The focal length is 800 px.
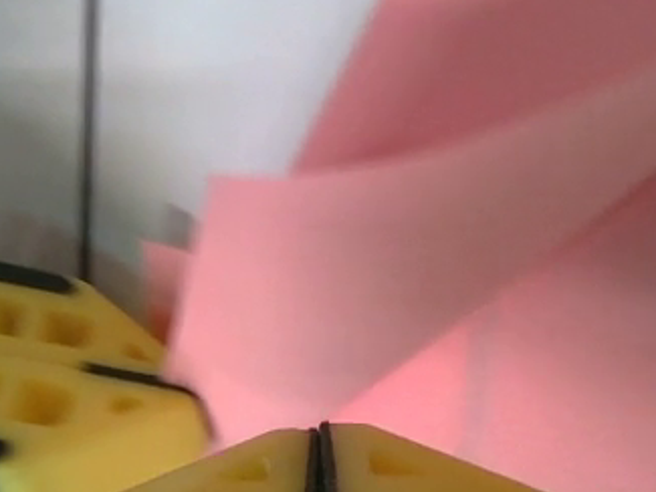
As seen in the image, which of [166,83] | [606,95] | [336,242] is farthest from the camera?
[166,83]

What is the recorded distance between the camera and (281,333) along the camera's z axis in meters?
0.150

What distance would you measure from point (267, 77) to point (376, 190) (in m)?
0.033

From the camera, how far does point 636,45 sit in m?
0.112

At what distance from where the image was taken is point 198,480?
0.254 ft

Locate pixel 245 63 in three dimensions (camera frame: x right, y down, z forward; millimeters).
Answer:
(-16, -36, 154)

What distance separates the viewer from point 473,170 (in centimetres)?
12.8

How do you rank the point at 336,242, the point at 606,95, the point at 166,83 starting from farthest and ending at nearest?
the point at 166,83, the point at 336,242, the point at 606,95

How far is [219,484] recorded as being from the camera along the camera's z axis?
7.7 cm

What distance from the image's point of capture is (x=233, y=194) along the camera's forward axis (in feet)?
0.508

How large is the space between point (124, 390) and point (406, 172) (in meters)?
0.066

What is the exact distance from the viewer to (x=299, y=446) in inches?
3.35

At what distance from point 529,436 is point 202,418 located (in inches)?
2.43

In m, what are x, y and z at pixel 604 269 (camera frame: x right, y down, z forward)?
(0.041, 0.003, 0.120)

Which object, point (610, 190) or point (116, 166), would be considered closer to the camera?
point (610, 190)

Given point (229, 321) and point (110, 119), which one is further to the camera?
point (110, 119)

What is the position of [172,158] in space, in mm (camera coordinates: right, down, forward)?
(-33, -19, 168)

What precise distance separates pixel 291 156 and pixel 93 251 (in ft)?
0.206

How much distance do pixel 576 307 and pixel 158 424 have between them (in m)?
0.076

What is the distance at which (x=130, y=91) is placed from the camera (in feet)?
0.567

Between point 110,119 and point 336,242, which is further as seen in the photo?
point 110,119

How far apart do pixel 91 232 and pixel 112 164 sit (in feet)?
0.059

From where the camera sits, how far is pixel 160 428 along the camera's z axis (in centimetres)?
14.7
